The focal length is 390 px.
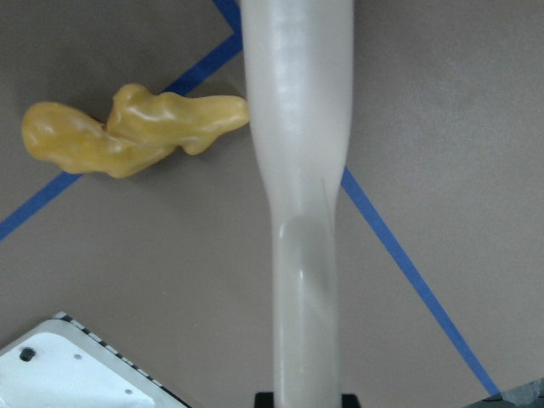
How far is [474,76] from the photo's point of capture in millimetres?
232

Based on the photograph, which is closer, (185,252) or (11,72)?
(11,72)

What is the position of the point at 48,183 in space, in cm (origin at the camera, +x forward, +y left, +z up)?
(27.3, 15.6, 1.4)

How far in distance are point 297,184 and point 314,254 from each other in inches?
0.88

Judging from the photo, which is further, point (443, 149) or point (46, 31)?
point (443, 149)

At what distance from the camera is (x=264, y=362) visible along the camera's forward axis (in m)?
0.361

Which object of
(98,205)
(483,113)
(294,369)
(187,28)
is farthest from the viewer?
(98,205)

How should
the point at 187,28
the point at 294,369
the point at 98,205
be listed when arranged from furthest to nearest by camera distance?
1. the point at 98,205
2. the point at 187,28
3. the point at 294,369

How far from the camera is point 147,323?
338 mm

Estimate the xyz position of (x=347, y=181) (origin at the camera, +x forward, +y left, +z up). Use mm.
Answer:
(268, -51, 15)

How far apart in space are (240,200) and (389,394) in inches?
10.00

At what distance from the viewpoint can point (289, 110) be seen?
0.409 feet

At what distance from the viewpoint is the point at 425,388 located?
37.5cm

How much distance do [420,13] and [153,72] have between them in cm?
15.6

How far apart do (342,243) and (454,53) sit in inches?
5.70

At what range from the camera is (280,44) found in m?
0.126

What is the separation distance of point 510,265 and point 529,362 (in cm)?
12.3

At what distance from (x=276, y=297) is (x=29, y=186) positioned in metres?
0.230

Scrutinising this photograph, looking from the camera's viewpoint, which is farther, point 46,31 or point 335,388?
point 46,31

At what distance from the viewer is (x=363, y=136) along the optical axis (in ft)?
0.826

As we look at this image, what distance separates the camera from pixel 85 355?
0.340 meters

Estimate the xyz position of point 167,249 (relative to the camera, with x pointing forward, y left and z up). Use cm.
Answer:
(29.9, 8.1, -3.6)

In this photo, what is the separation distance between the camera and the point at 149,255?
0.991 feet
